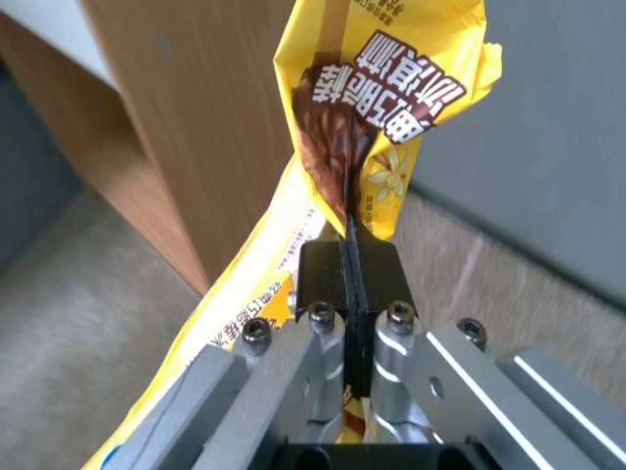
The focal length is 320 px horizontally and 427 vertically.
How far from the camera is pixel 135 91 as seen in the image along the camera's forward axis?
18.4cm

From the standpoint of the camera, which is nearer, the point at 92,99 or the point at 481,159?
the point at 481,159

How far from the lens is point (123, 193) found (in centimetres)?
48.1

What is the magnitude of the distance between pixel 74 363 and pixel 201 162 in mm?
352

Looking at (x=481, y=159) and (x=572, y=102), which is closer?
(x=572, y=102)

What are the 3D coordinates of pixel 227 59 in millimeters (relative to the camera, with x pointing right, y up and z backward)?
(-61, 94, -226)

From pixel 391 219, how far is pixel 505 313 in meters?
0.31

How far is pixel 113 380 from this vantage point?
40.9 cm

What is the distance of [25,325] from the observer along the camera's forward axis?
469 millimetres

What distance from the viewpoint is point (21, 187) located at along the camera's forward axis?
48.7 cm

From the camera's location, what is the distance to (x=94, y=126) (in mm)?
520

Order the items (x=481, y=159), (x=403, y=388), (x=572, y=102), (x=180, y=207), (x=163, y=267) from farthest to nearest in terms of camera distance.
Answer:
(x=163, y=267) > (x=481, y=159) > (x=572, y=102) > (x=180, y=207) > (x=403, y=388)

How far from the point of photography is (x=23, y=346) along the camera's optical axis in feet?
1.49

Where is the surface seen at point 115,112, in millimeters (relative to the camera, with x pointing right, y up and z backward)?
(-335, 156, -536)

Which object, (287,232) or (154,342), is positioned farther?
(154,342)

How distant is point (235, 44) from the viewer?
0.746ft

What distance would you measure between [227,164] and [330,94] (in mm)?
147

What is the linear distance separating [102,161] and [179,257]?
23.5cm

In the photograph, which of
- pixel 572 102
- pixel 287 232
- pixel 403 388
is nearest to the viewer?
pixel 403 388

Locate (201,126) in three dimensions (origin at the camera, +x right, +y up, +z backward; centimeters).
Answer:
(-8.0, 5.9, -22.8)

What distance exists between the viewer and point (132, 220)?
0.45m

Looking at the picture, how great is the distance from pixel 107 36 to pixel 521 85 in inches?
14.08

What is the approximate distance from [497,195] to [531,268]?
0.09 meters
